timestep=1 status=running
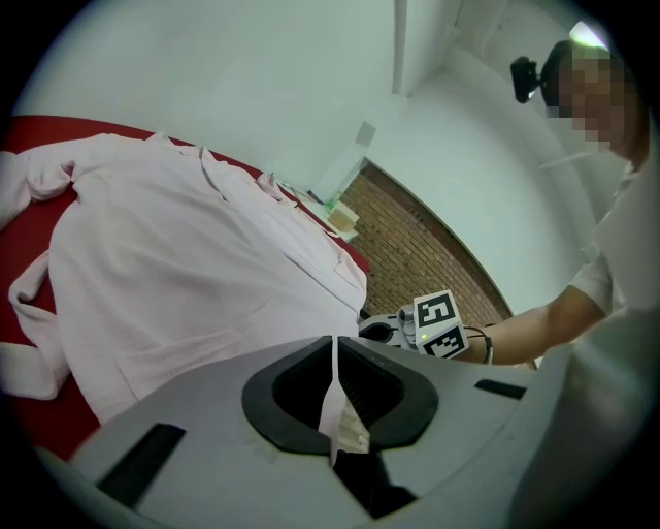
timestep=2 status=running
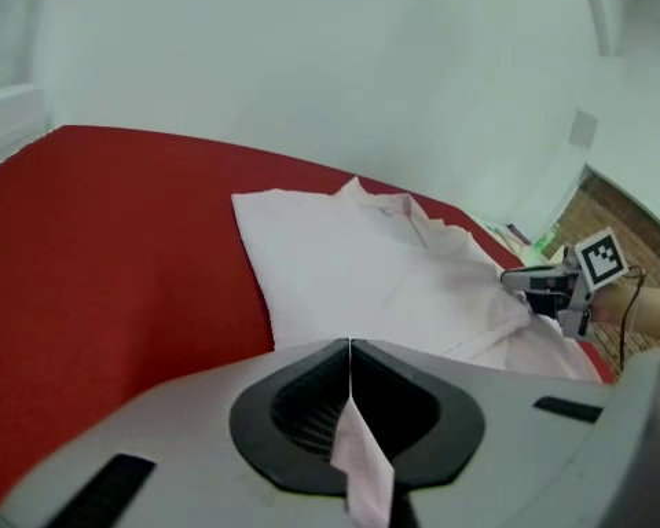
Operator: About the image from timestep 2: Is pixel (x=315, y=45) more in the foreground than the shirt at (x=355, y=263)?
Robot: Nope.
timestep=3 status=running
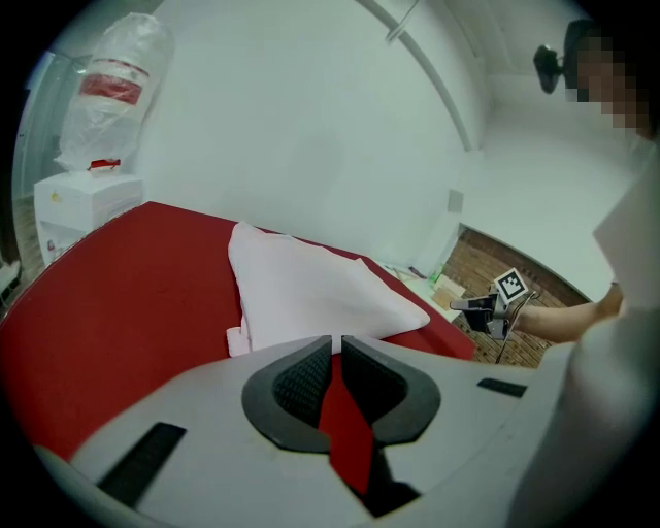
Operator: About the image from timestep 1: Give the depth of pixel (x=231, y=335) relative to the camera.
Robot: 0.4 feet.
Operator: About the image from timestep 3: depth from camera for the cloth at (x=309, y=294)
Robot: 1.1 feet.
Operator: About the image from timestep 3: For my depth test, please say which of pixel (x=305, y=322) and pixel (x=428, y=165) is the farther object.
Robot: Pixel (x=428, y=165).
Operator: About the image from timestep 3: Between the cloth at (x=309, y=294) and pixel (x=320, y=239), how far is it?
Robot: 1.7 feet.
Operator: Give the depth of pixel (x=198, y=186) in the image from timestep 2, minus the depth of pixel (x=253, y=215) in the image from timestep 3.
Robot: -1.2 feet.
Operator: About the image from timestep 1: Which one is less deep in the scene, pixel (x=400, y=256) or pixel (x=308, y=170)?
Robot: Pixel (x=308, y=170).
